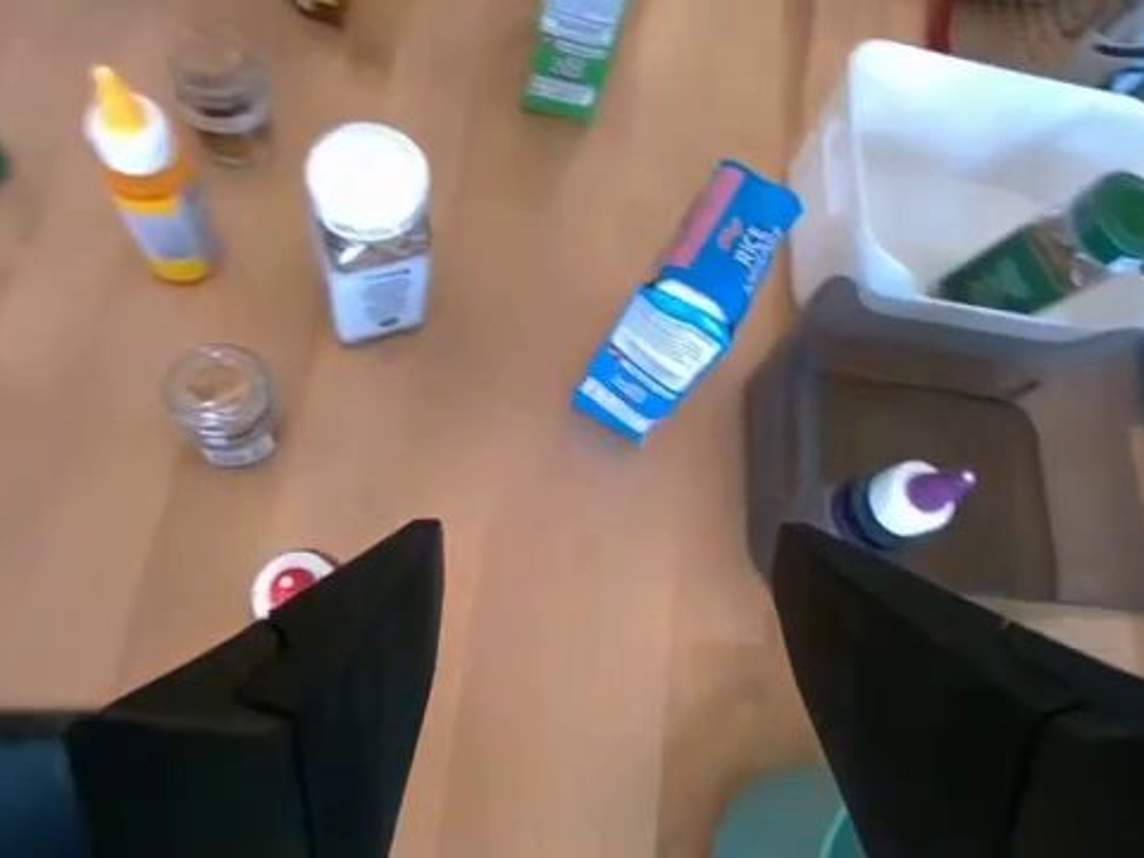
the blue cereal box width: 1.3 inches
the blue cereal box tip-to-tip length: 5.2 inches
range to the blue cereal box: 11.6 inches
